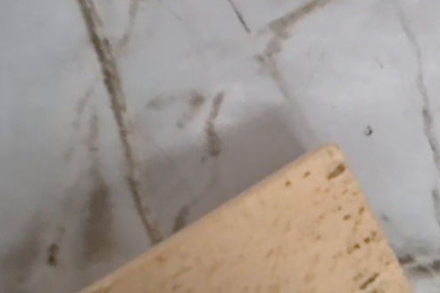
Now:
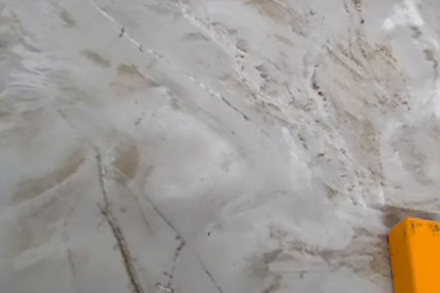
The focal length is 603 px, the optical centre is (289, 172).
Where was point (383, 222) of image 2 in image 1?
out of view
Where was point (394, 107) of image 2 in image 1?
out of view
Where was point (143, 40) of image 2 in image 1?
out of view
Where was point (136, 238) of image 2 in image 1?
out of view
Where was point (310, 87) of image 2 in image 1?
out of view
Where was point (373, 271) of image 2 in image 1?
out of view
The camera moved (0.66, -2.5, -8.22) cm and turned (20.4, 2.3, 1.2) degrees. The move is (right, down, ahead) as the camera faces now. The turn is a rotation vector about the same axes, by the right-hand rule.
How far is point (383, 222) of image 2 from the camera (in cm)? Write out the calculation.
In image 1: out of view, so can't triangulate
Estimated depth ≈ 23.3 cm
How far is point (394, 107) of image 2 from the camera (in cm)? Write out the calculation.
In image 1: out of view, so can't triangulate
Estimated depth ≈ 26.1 cm
